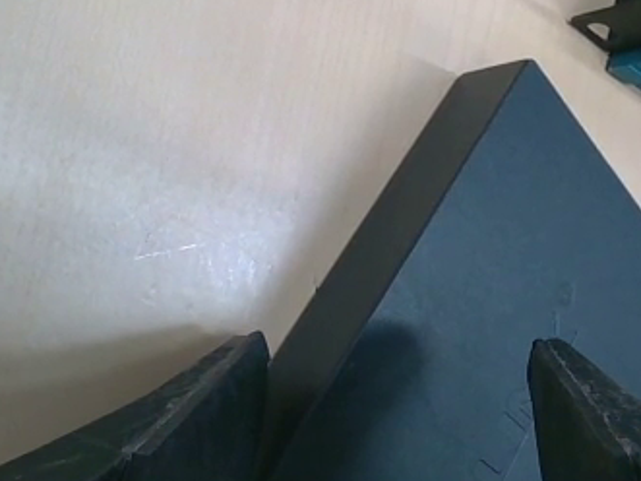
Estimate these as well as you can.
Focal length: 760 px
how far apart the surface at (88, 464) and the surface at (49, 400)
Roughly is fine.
2 inches
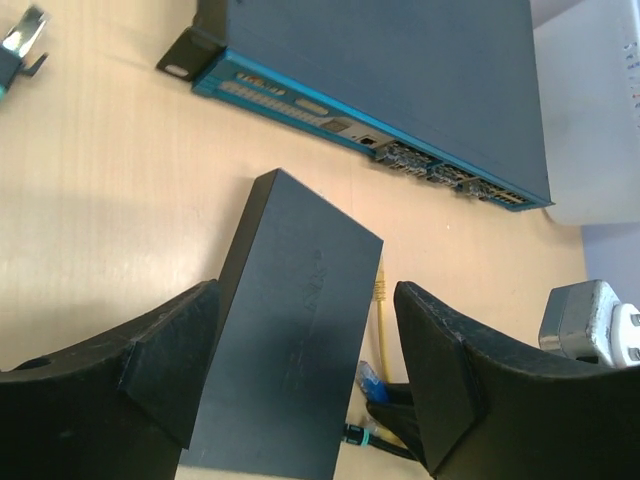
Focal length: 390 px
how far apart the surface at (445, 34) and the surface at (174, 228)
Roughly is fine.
11 inches
